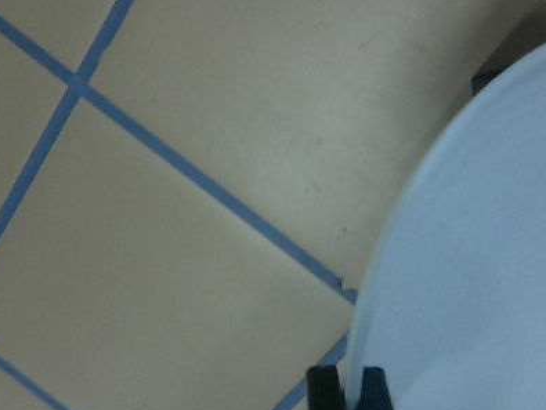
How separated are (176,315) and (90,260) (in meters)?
0.07

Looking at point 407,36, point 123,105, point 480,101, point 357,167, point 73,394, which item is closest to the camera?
point 480,101

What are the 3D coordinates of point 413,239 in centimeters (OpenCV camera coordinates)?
(4.6, 1.1, 20.9)

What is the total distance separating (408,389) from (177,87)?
238 millimetres

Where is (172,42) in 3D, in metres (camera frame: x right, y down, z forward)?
(-0.059, -0.096, 0.377)

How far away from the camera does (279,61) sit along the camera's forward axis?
363 mm

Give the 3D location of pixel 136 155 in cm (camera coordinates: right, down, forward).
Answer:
(-8.7, -3.2, 40.9)

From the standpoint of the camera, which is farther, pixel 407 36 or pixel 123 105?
pixel 123 105

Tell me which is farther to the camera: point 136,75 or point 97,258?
point 97,258

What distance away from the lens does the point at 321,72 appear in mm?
358

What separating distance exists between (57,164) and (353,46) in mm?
211

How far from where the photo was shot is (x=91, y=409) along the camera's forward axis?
493 mm

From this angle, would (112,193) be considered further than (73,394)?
No

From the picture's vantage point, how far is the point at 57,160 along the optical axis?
1.400 ft

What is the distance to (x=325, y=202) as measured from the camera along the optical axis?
1.264 ft

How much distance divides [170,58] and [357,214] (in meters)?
0.14

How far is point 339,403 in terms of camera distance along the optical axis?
0.14 meters

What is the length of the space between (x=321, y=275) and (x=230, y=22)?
16.3 cm

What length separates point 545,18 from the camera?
0.32 metres

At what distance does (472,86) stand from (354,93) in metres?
0.06

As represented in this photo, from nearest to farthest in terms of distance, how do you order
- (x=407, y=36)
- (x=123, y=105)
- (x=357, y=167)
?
1. (x=407, y=36)
2. (x=357, y=167)
3. (x=123, y=105)

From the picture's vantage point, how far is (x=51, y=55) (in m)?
0.40

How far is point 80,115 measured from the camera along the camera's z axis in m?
0.41
